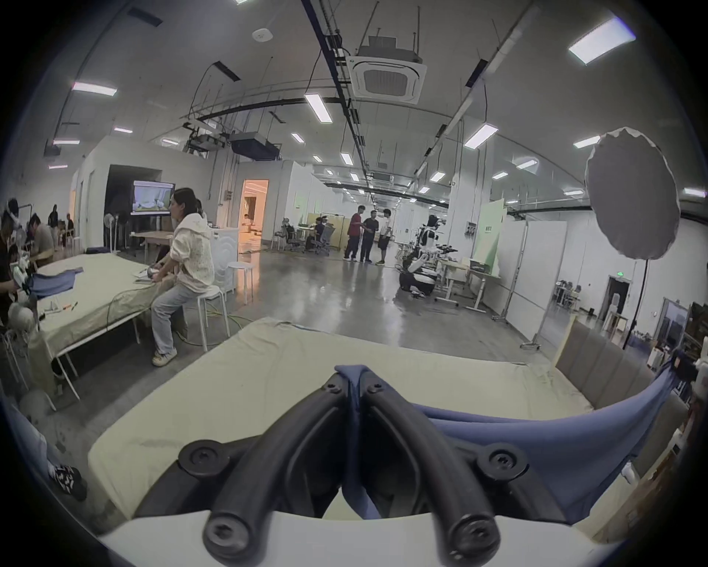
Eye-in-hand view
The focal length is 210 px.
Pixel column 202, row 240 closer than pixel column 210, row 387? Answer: no
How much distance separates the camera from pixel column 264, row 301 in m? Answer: It's roughly 2.574 meters from the lens.
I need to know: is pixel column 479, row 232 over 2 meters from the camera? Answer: yes
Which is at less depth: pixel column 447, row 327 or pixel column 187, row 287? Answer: Going with pixel column 187, row 287.
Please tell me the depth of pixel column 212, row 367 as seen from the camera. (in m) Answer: Roughly 0.652 meters.
